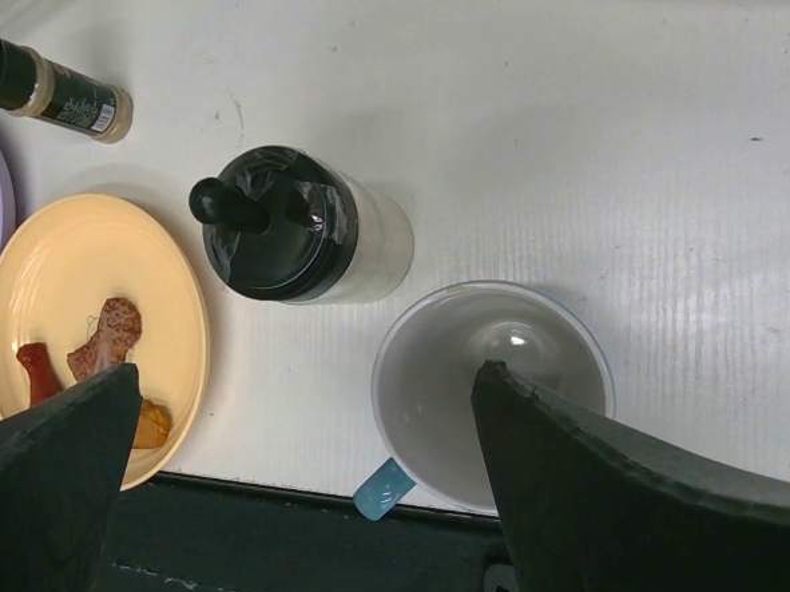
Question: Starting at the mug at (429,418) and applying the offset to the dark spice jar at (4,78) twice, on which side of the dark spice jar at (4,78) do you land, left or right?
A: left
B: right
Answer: A: left

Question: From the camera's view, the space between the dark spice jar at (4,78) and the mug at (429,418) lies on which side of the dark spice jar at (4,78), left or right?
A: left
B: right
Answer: B: right

